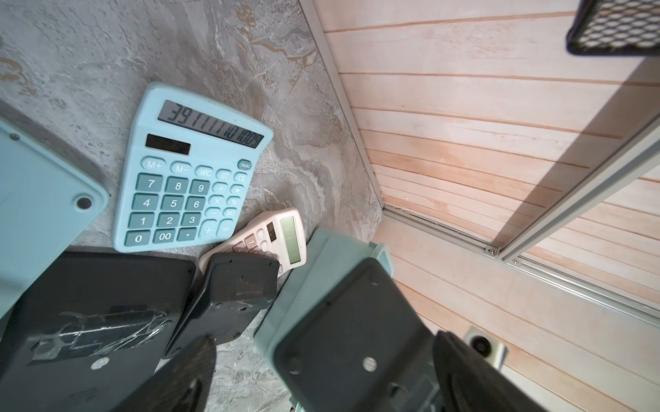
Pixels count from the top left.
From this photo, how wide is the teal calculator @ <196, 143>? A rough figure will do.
5 inches
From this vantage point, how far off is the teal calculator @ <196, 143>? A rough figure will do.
8 inches
